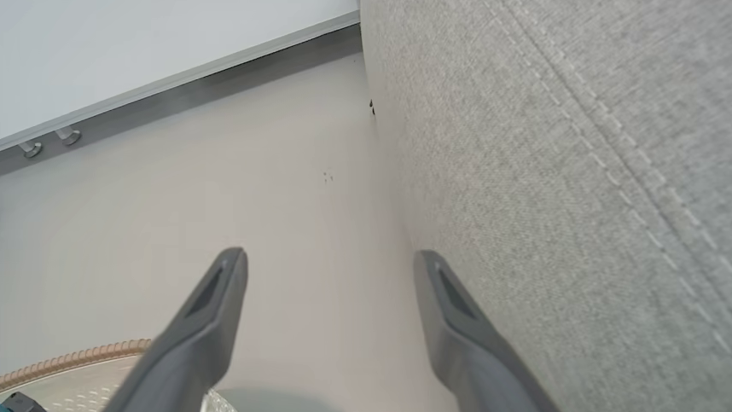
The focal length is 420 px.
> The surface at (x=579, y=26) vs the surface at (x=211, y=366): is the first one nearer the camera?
no
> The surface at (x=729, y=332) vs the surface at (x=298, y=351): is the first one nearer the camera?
yes
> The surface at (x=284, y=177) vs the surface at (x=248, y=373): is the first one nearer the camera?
no
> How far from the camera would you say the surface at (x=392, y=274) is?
0.472 meters
